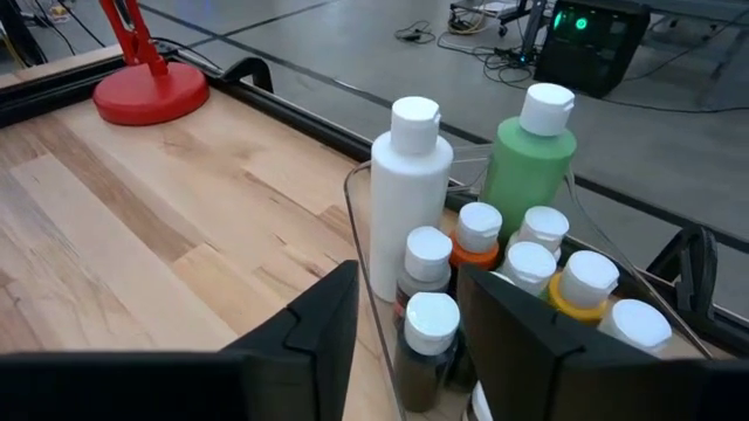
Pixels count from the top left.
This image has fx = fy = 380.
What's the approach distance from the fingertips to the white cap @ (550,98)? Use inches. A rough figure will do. 5
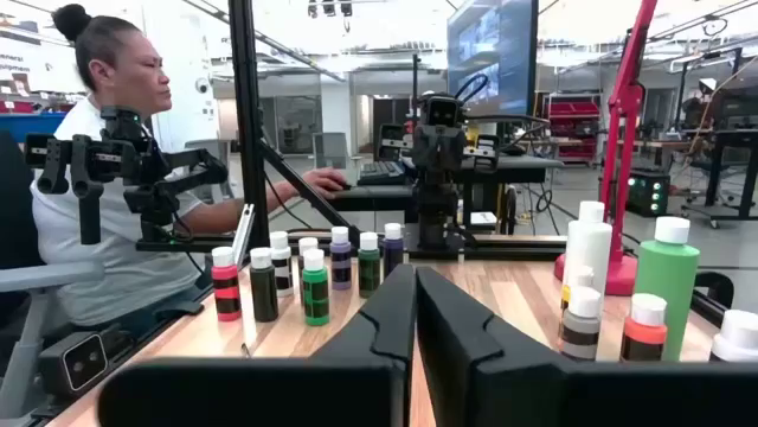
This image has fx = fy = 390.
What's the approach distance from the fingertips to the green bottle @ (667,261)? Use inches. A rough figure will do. 10
